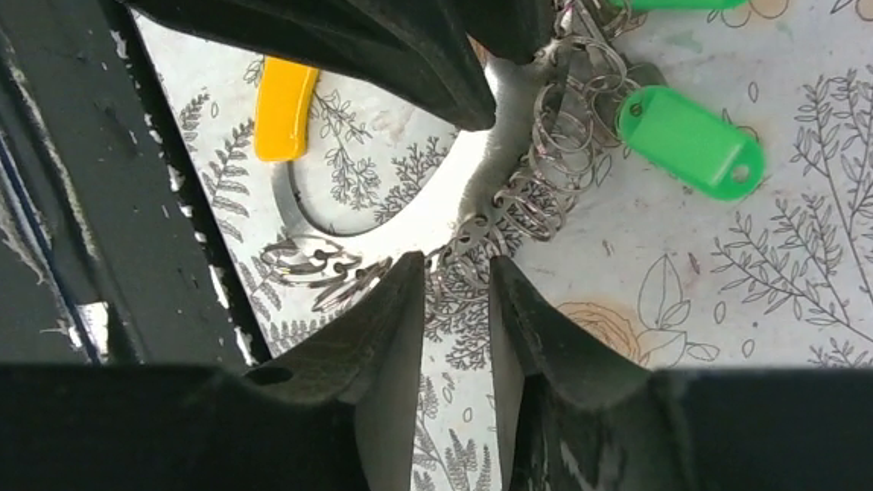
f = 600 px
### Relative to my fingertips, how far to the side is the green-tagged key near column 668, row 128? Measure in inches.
2.5 right

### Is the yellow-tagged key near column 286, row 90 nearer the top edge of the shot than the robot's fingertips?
yes

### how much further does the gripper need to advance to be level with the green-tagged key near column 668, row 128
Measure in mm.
50

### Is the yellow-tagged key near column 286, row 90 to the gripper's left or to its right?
left

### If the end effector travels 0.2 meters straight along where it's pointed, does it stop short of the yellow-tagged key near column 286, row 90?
no

